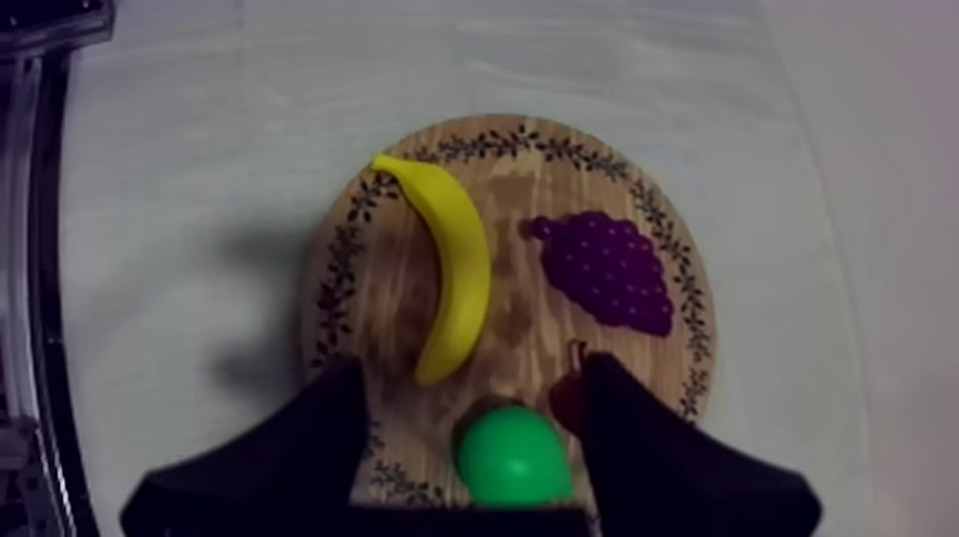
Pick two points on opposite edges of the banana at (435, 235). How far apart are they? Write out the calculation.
Actual size ≈ 12.6 cm
Edges: (420, 163), (462, 363)
Size in pixels = √((462 - 420)² + (363 - 163)²) = 204 px
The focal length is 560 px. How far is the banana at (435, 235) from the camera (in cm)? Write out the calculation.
Distance from the camera = focal length × actual size / size in pixels = 560 × 12.6 / 204 = 34.6 cm
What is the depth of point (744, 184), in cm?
46.5
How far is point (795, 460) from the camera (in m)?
0.436
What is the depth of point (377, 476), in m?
0.317
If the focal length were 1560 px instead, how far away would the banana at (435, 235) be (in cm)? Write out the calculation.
Distance from the camera = focal length × actual size / size in pixels = 1560 × 12.6 / 204 = 96.4 cm
